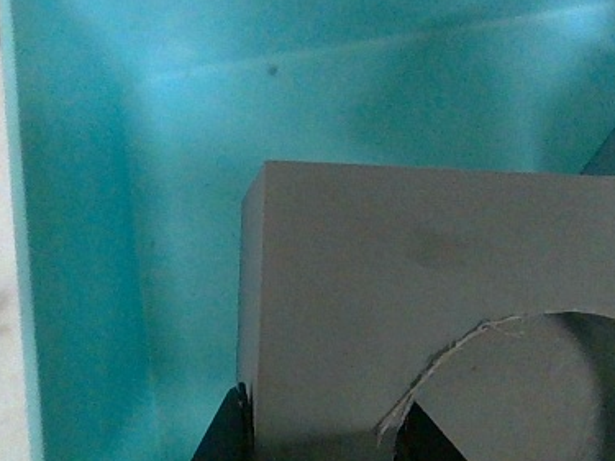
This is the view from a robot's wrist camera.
Would you say point x=414, y=115 lies more than 12 cm from where the camera is?
[a] No
[b] Yes

[b] Yes

How far back from the lens is point x=151, y=159?
[a] 164.6 cm
[b] 89.8 cm
[c] 49.0 cm
[d] 26.8 cm

[d] 26.8 cm

I need the actual distance from point x=284, y=281 to point x=373, y=35, not the on-screen one.
[a] 21.4 cm
[b] 90.8 cm
[c] 10.4 cm
[d] 44.1 cm

[a] 21.4 cm

